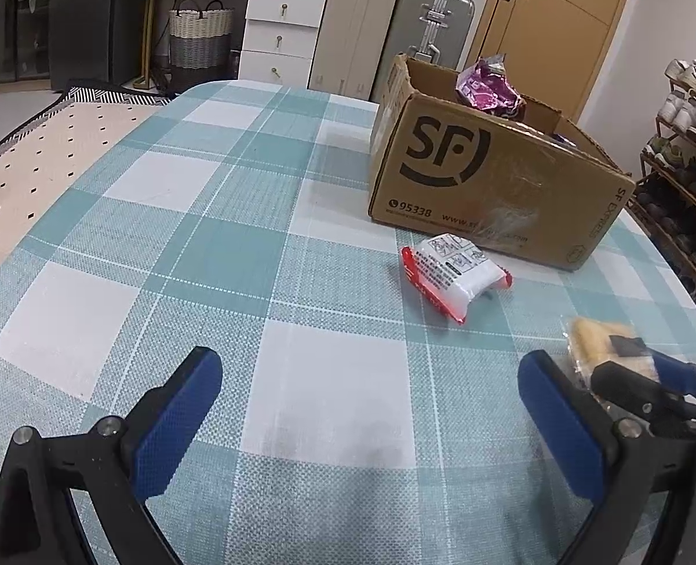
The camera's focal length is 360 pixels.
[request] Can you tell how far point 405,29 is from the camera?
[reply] 152.8 centimeters
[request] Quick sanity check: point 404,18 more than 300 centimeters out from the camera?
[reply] Nope
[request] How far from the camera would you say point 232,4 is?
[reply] 160.0 centimeters
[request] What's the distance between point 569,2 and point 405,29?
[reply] 156.6 centimeters
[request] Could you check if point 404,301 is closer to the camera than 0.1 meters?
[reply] Nope
